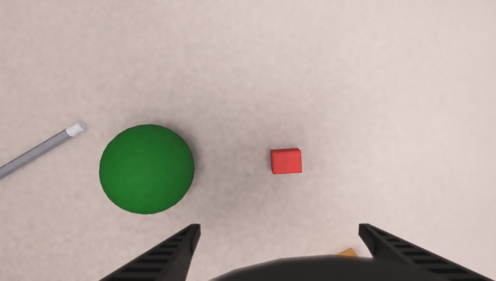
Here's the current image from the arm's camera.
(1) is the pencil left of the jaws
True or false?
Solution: true
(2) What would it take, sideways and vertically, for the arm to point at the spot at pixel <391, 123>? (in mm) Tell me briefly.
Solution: Correction is 107mm to the right and 32mm up.
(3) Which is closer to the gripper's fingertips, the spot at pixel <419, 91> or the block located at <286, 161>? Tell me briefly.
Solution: The block located at <286, 161> is nearer.
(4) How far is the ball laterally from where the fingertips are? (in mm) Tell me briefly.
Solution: Roughly 79mm to the left for the ball.
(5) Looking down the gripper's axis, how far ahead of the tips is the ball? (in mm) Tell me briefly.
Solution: 53mm from the fingertips.
